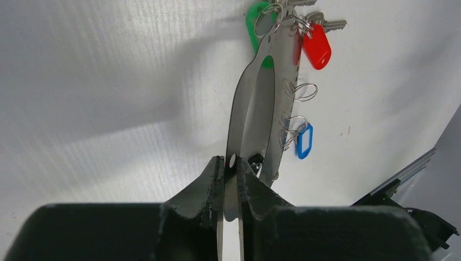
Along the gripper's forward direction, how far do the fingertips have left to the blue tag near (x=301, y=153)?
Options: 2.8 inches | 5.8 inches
2.8 inches
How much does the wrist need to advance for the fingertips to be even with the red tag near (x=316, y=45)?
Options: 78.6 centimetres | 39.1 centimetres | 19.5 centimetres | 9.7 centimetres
9.7 centimetres
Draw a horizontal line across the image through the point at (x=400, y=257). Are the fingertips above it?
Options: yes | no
yes
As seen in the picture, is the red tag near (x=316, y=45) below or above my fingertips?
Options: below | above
above
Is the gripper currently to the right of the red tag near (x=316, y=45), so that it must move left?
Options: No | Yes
No
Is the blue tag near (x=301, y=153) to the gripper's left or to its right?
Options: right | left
right
